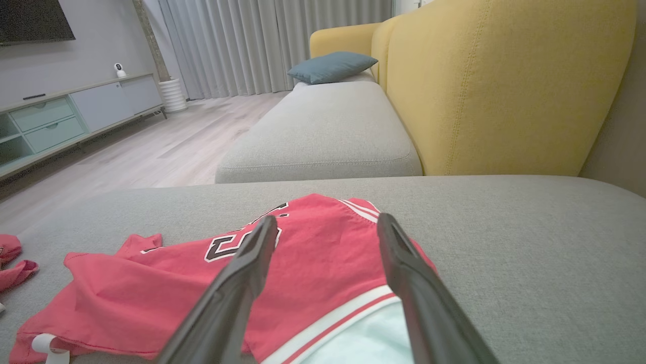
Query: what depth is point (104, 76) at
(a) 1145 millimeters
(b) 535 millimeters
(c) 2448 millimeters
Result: c
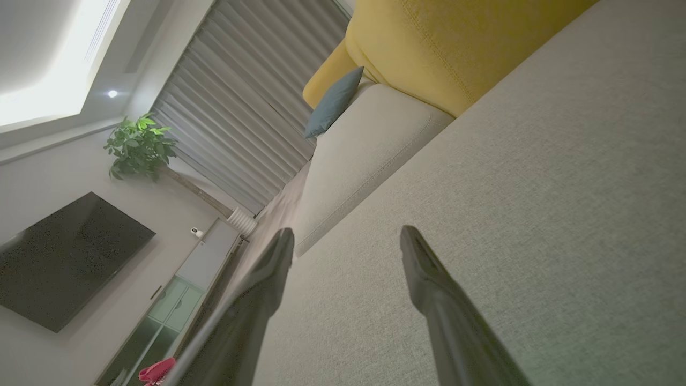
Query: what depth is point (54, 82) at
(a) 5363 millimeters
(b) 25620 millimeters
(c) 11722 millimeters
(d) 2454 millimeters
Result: d
